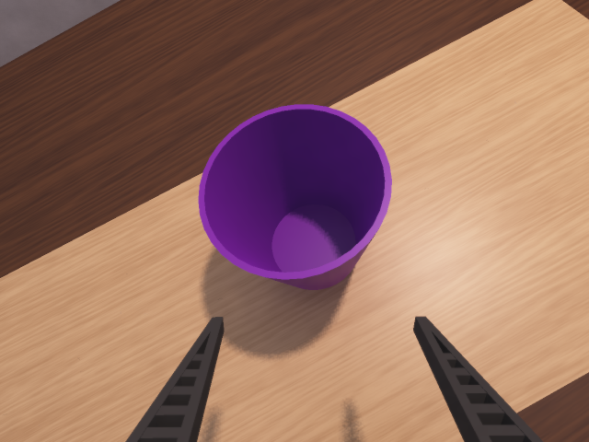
What's the camera depth reading for the spot at pixel (61, 148)?
[A] 32.1 cm
[B] 154.9 cm
[C] 54.3 cm
[D] 91.7 cm
Answer: [A] 32.1 cm
How far is the cup @ (295, 194) from me, looking through this camera?
[A] 12.6 cm
[B] 24.0 cm
Answer: [B] 24.0 cm
Is the spot at pixel (583, 308) less than 50 cm from the camera?
[A] Yes
[B] No
Answer: [A] Yes
closer one? the spot at pixel (459, 99) / the spot at pixel (267, 404)
[A] the spot at pixel (459, 99)
[B] the spot at pixel (267, 404)
Answer: [B] the spot at pixel (267, 404)
Under 9 cm from the camera, the spot at pixel (361, 382)?
[A] Yes
[B] No
Answer: [B] No
